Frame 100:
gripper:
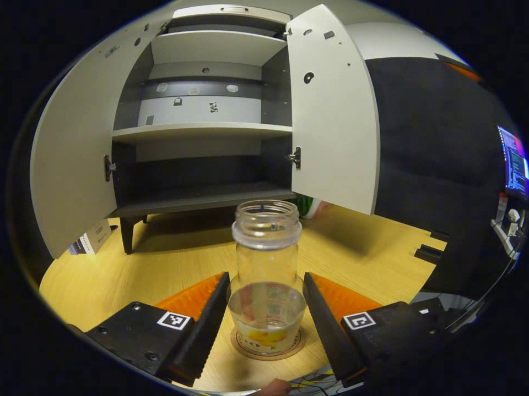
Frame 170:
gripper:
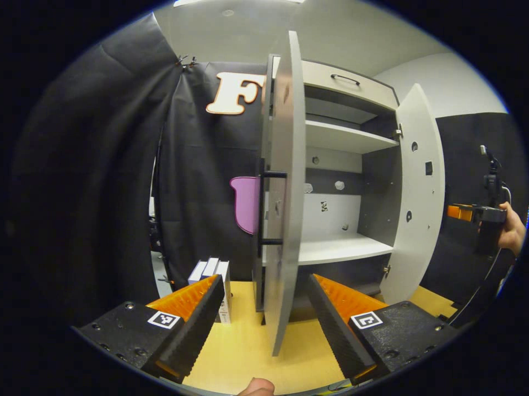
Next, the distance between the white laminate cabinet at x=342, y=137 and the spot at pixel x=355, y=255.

445 mm

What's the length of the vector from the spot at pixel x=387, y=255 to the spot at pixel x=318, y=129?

562 mm

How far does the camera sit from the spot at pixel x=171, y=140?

663 mm

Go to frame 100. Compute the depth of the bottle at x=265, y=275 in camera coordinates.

100 mm

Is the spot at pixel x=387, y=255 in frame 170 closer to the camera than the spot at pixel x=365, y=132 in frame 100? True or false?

false

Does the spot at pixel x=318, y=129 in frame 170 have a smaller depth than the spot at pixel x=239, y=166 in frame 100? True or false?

true

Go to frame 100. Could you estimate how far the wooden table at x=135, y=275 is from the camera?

253 mm

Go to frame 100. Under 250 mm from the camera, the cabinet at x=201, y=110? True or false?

false

